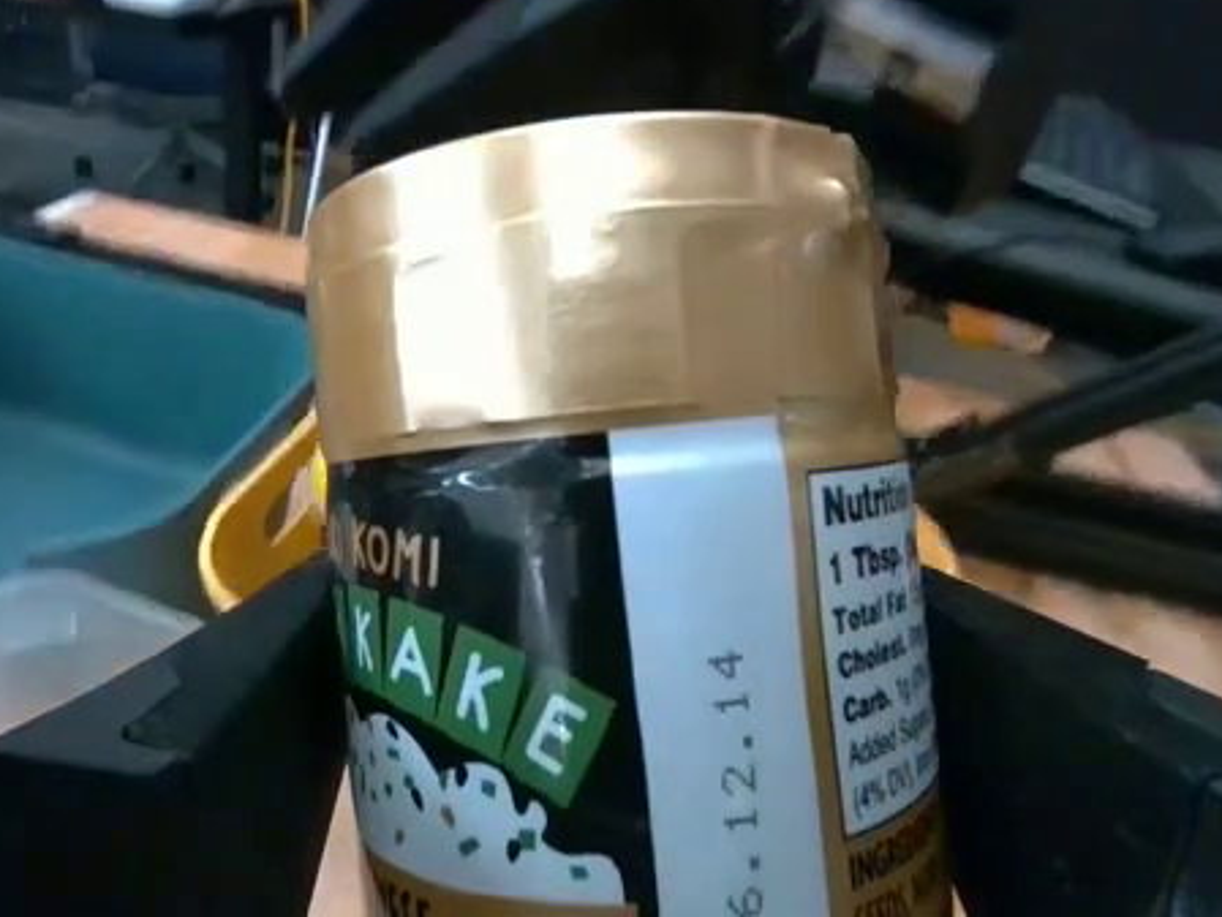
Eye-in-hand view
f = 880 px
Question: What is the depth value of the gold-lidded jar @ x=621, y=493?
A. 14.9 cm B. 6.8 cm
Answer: B.

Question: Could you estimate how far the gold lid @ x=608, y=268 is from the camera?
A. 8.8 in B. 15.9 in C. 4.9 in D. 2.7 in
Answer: D.

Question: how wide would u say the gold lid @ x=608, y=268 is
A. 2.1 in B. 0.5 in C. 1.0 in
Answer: C.

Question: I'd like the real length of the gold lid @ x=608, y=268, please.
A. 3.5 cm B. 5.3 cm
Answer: B.

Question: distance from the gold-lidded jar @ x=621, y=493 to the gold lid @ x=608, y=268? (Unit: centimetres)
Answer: 1.8 cm.

